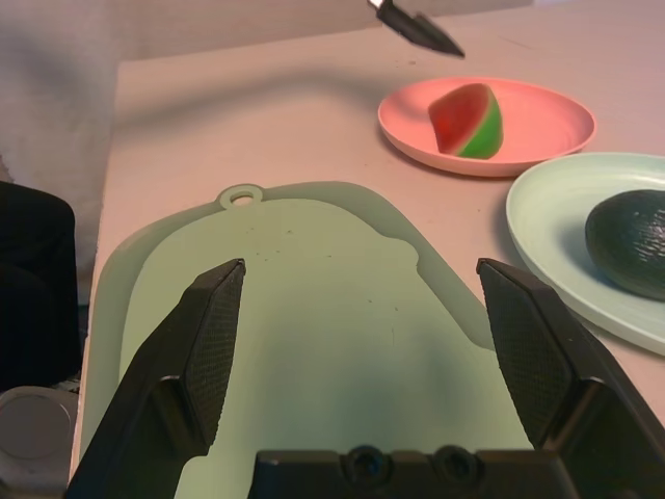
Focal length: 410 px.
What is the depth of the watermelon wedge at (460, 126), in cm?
35.5
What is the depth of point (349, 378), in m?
0.196
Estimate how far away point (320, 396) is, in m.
0.190
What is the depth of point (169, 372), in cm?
8.0
